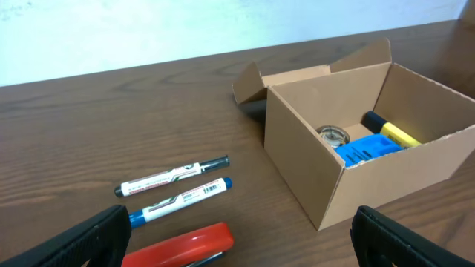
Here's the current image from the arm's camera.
> I need to center on the yellow highlighter near [376, 124]. Shift left or right?
Right
> Relative to the gripper, how far over to the left or right is the blue-capped marker near [210, 189], in centimeters? Round it.
3 cm to the left
> How far in front of the tool tip does the yellow highlighter near [376, 124] sit along the gripper's axis, ignoring sideways offset, in centimeters? Round it.
Approximately 25 cm
> Tell me the along-axis distance from the gripper's tips to the blue-capped marker near [210, 189]. (Unit: centimeters) Round it.
Approximately 15 cm
